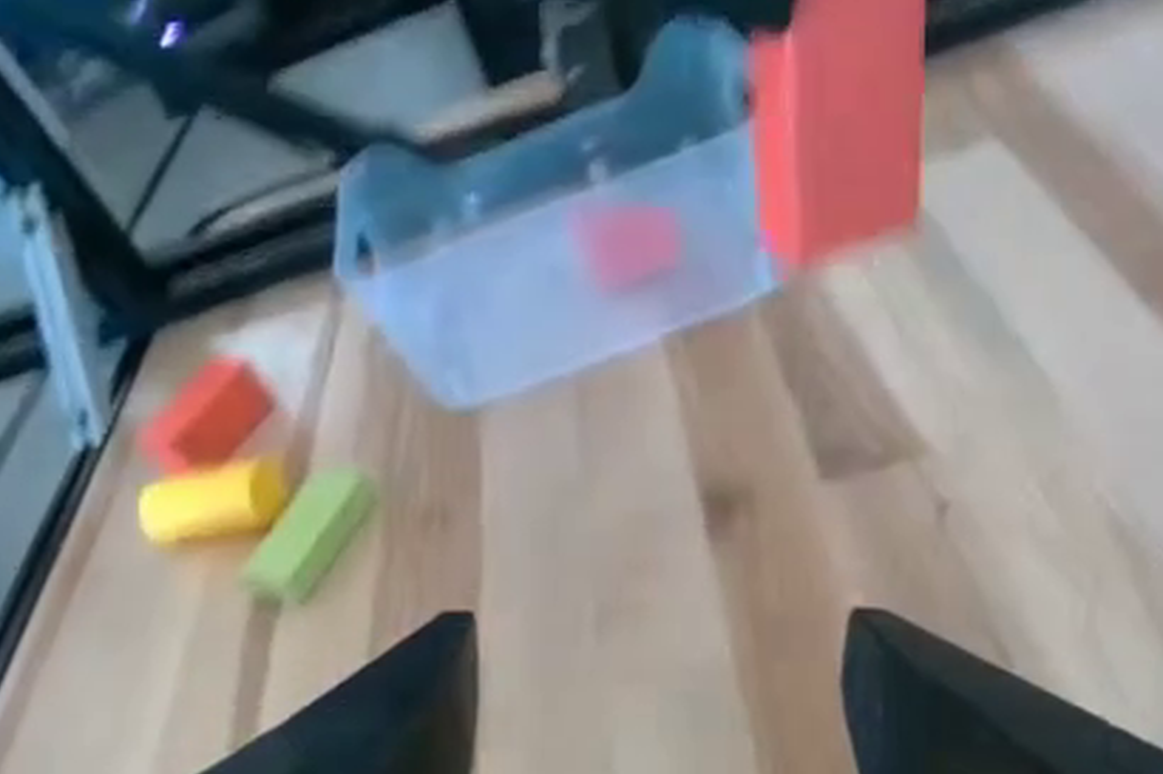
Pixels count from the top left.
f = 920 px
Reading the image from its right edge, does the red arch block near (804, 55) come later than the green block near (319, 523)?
No.
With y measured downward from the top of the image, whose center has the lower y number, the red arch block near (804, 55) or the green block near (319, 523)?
The red arch block.
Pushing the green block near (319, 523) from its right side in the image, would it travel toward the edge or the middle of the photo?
The edge.
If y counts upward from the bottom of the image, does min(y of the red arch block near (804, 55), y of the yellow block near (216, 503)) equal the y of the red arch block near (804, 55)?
No.
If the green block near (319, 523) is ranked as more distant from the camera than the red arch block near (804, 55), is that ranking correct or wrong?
Correct.
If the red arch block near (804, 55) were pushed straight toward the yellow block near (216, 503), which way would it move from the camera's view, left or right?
Left.
